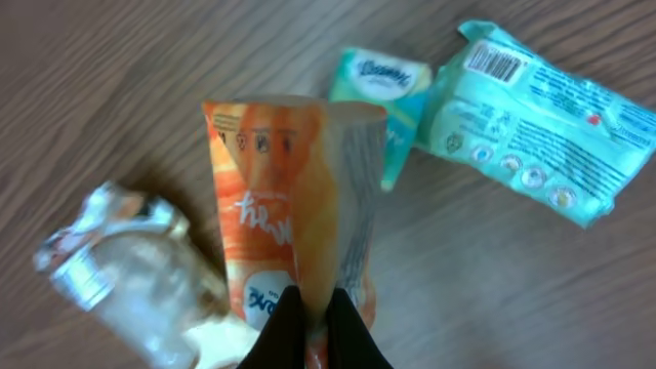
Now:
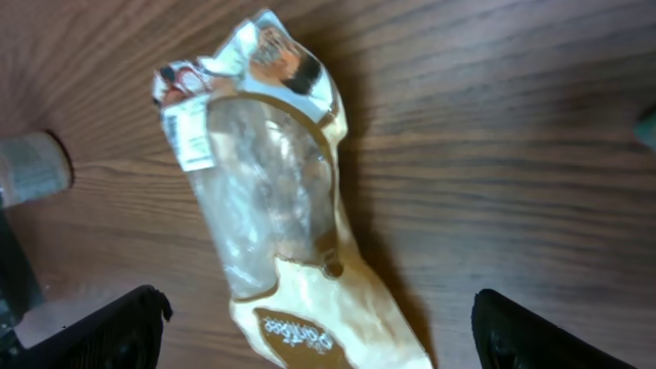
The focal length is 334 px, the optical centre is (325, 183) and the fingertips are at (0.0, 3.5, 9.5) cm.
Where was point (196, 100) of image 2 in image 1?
[77, 252]
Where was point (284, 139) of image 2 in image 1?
[149, 252]
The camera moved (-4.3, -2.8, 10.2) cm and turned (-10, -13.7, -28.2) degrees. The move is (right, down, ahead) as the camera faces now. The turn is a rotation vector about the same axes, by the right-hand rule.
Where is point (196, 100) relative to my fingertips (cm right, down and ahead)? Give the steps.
Same point in image 1: (77, 252)
Lens distortion: small
Corrected for the turn = (77, 252) rotated by (10, 13.7, 28.2) degrees = (191, 98)
Parallax in x = 191 - 196 = -5 px, too small to triangulate
Depth by eye ~ 17.6 cm
Right of the camera = (x - centre x) * depth / focal length = (196 - 325) * 17.6 / 334 = -6.8 cm
Down from the camera = (y - centre y) * depth / focal length = (100 - 183) * 17.6 / 334 = -4.4 cm
From the fingertips = (right, down, depth) - fingertips = (-6.8, -4.4, 17.6) - (0.0, 3.5, 9.5) = (-6.8, -7.9, 8.1) cm
Between the fingers? no
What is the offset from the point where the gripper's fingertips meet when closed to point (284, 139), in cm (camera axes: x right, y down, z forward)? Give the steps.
Same point in image 1: (149, 252)
Lens distortion: too large to triangulate
Depth by eye ~ 15.1 cm
Right of the camera = (x - centre x) * depth / focal length = (284 - 325) * 15.1 / 334 = -1.9 cm
Down from the camera = (y - centre y) * depth / focal length = (139 - 183) * 15.1 / 334 = -2.0 cm
From the fingertips = (right, down, depth) - fingertips = (-1.9, -2.0, 15.1) - (0.0, 3.5, 9.5) = (-1.9, -5.5, 5.6) cm
Between the fingers? no
